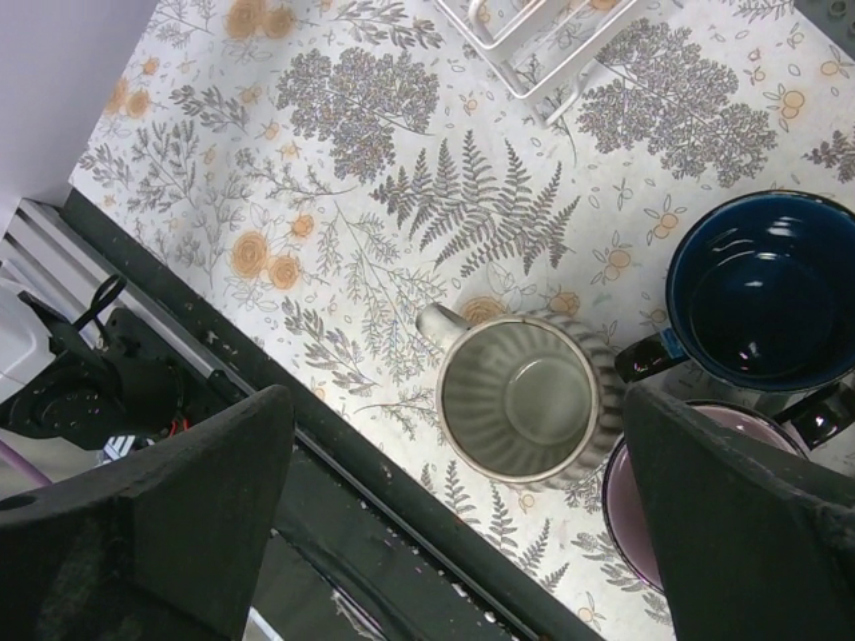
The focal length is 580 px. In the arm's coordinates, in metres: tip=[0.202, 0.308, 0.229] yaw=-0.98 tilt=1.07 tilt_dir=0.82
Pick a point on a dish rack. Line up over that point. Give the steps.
Dish rack: pixel (552, 30)
Spot straight below the gripper: (607, 405)
Gap right in the picture ≈ -0.025 m
Gap up in the picture ≈ 0.256 m
Picture right, in the arm's axes = (cos(yaw), sin(yaw)) = (cos(-0.98), sin(-0.98)) = (0.557, -0.830)
Picture up, in the arm's axes = (-sin(yaw), cos(yaw)) = (0.830, 0.557)
Move = gap right × picture right + gap up × picture up = -0.025 × (0.557, -0.830) + 0.256 × (0.830, 0.557) = (0.199, 0.163) m
New position = tip + move = (0.202, 0.308) + (0.199, 0.163) = (0.401, 0.471) m
Length of the move = √(0.199² + 0.163²) = 0.257 m
Lined up already (within 0.02 m)? 0.257 ≥ 0.02, so no
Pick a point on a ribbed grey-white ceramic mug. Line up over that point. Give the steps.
Ribbed grey-white ceramic mug: pixel (528, 387)
Spot straight below the gripper: (607, 405)
Gap right in the picture ≈ -0.048 m
Gap up in the picture ≈ 0.012 m
Picture right, in the arm's axes = (cos(yaw), sin(yaw)) = (cos(-0.98), sin(-0.98)) = (0.557, -0.830)
Picture up, in the arm's axes = (-sin(yaw), cos(yaw)) = (0.830, 0.557)
Move = gap right × picture right + gap up × picture up = -0.048 × (0.557, -0.830) + 0.012 × (0.830, 0.557) = (-0.017, 0.047) m
New position = tip + move = (0.202, 0.308) + (-0.017, 0.047) = (0.185, 0.355) m
Length of the move = √((-0.017)² + 0.047²) = 0.050 m
Lined up already (within 0.02 m)? 0.050 ≥ 0.02, so no
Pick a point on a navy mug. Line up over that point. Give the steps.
Navy mug: pixel (779, 290)
Spot straight below the gripper: (607, 405)
Gap right in the picture ≈ 0.098 m
Gap up in the picture ≈ 0.062 m
Picture right, in the arm's axes = (cos(yaw), sin(yaw)) = (cos(-0.98), sin(-0.98)) = (0.557, -0.830)
Picture up, in the arm's axes = (-sin(yaw), cos(yaw)) = (0.830, 0.557)
Move = gap right × picture right + gap up × picture up = 0.098 × (0.557, -0.830) + 0.062 × (0.830, 0.557) = (0.106, -0.047) m
New position = tip + move = (0.202, 0.308) + (0.106, -0.047) = (0.308, 0.261) m
Length of the move = √(0.106² + (-0.047)²) = 0.116 m
Lined up already (within 0.02 m)? 0.116 ≥ 0.02, so no
